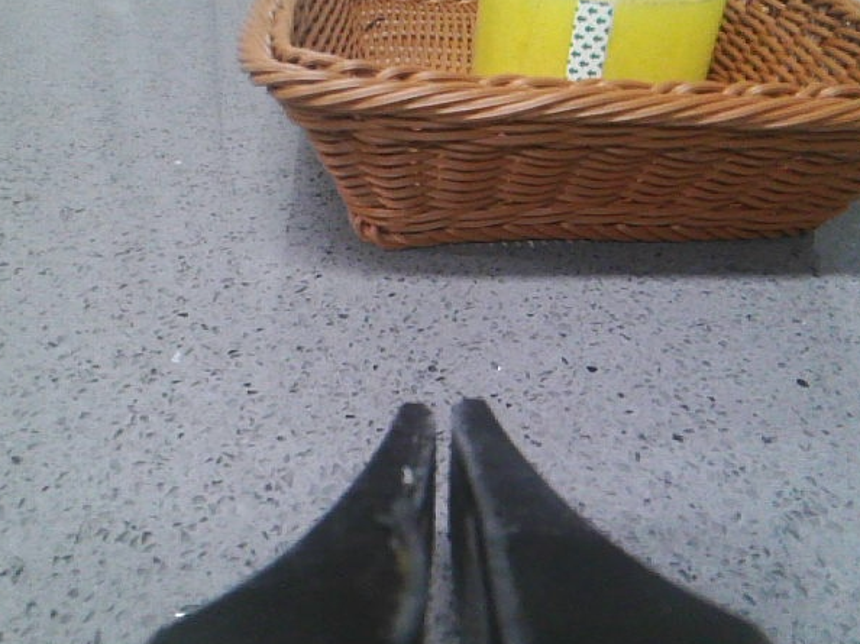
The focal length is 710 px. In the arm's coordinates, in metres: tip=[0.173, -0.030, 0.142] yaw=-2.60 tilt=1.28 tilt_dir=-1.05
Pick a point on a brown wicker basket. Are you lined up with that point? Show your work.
Brown wicker basket: at (442, 154)
Spot straight below the gripper: (416, 615)
Error right in the picture ≈ 0.002 m
Error up in the picture ≈ 0.111 m
Picture right, in the arm's axes = (cos(yaw), sin(yaw)) = (cos(-2.60), sin(-2.60)) = (-0.857, -0.516)
Picture up, in the arm's axes = (-sin(yaw), cos(yaw)) = (0.516, -0.857)
Move = error right × picture right + error up × picture up = 0.002 × (-0.857, -0.516) + 0.111 × (0.516, -0.857) = (0.056, -0.096) m
Target = tip + move = (0.173, -0.030) + (0.056, -0.096) = (0.229, -0.126) m
Distance to move = √(0.056² + (-0.096)²) = 0.111 m
Lined up (within 0.02 m)? 0.111 ≥ 0.02, so no
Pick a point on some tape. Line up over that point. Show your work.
Tape: at (582, 22)
Spot straight below the gripper: (416, 615)
Error right in the picture ≈ 0.057 m
Error up in the picture ≈ 0.219 m
Picture right, in the arm's axes = (cos(yaw), sin(yaw)) = (cos(-2.60), sin(-2.60)) = (-0.857, -0.516)
Picture up, in the arm's axes = (-sin(yaw), cos(yaw)) = (0.516, -0.857)
Move = error right × picture right + error up × picture up = 0.057 × (-0.857, -0.516) + 0.219 × (0.516, -0.857) = (0.064, -0.217) m
Target = tip + move = (0.173, -0.030) + (0.064, -0.217) = (0.237, -0.247) m
Distance to move = √(0.064² + (-0.217)²) = 0.226 m
Lined up to begin with (within 0.02 m)? 0.226 ≥ 0.02, so no
